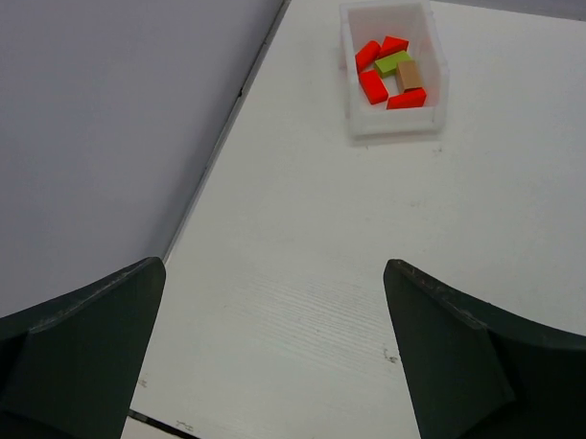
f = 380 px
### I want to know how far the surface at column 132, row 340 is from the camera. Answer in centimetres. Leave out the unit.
12.0

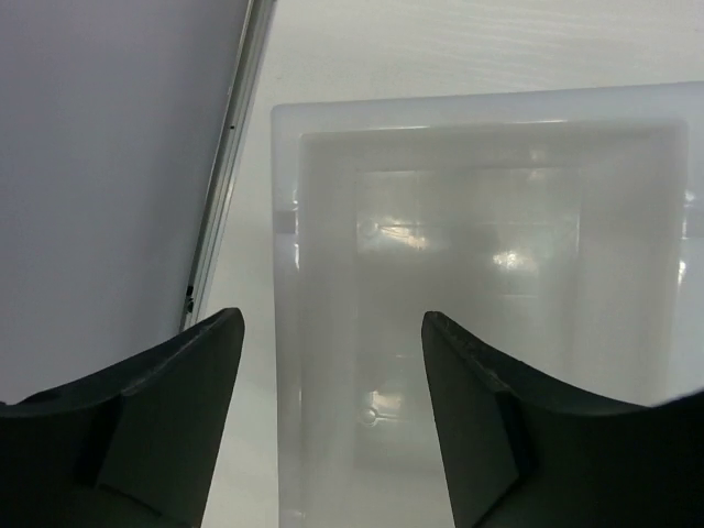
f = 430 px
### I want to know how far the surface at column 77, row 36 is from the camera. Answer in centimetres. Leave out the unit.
15.5

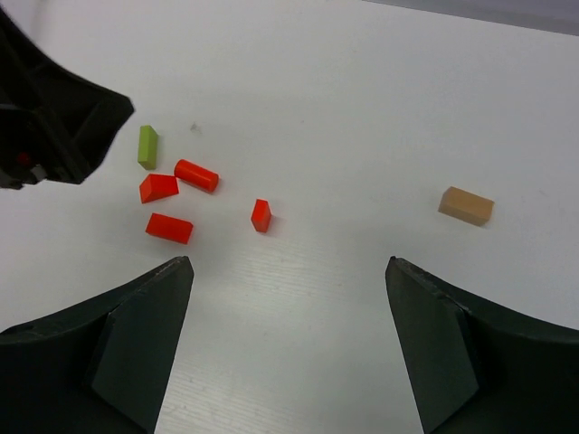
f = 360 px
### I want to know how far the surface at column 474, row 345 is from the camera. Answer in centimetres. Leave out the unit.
7.7

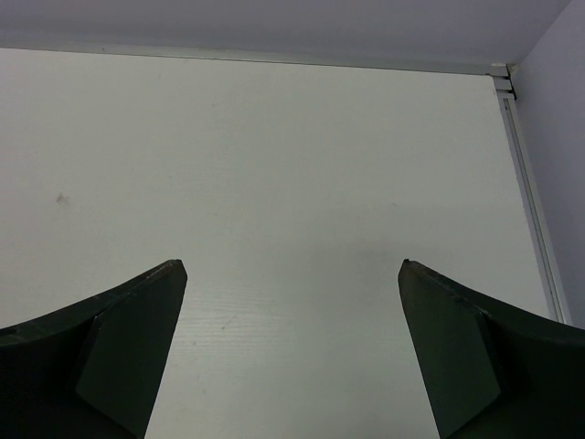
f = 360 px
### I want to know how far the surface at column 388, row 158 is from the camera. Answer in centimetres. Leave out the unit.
50.4

